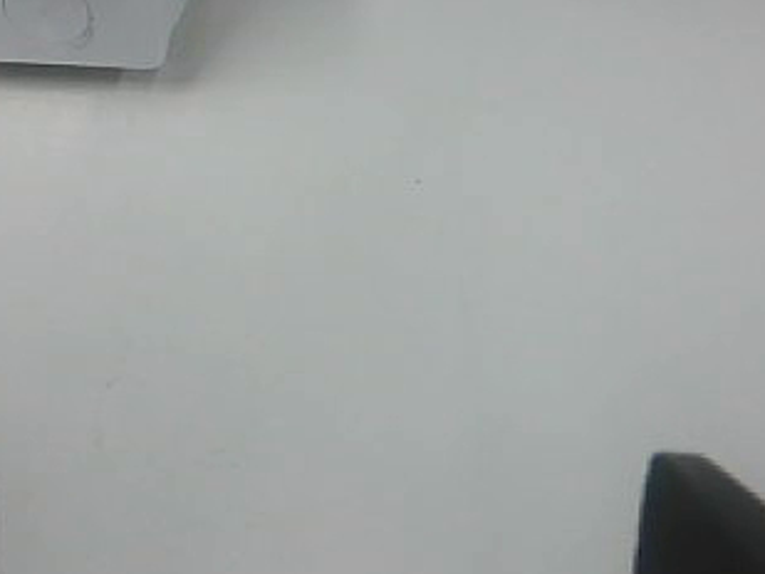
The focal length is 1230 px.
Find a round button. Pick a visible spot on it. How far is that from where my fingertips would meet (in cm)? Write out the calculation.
Where the fingertips would meet: at (326, 531), depth ≈ 12.0 cm
Round button: at (45, 6), depth ≈ 50.5 cm
Ahead = object depth - fingertip depth = 50.5 - 12.0 = 38.5 cm
Right of the fingertips ≈ -11.4 cm
Down from the fingertips ≈ -11.4 cm
Straight-line distance = √(ahead² + right² + down²) = √(38.5² + (-11.4)² + (-11.4)²) = 41.7 cm
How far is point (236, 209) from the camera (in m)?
0.49
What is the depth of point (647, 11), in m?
0.58
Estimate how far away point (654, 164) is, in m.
0.51
